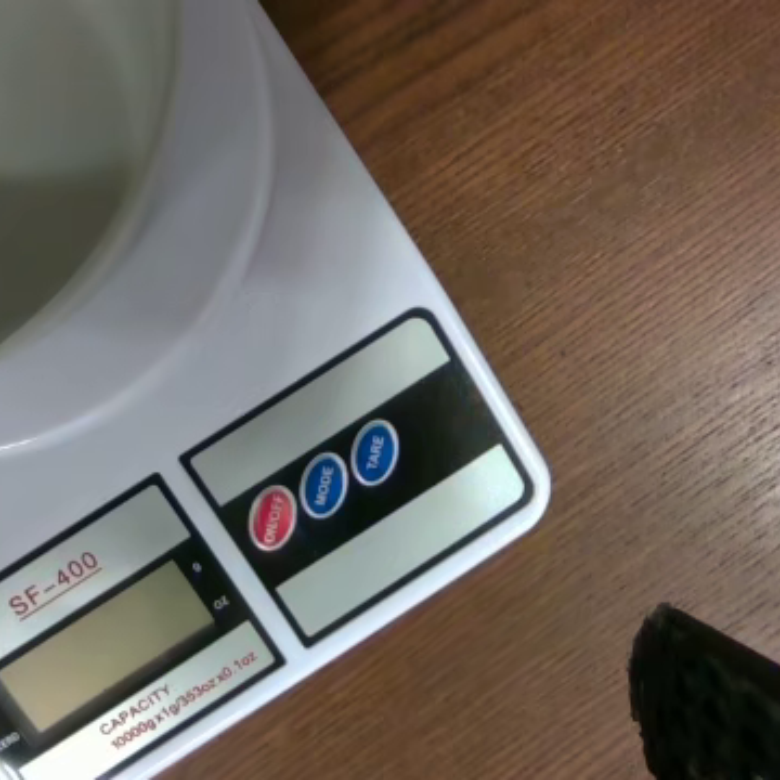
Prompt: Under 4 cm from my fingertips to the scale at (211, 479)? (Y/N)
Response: N

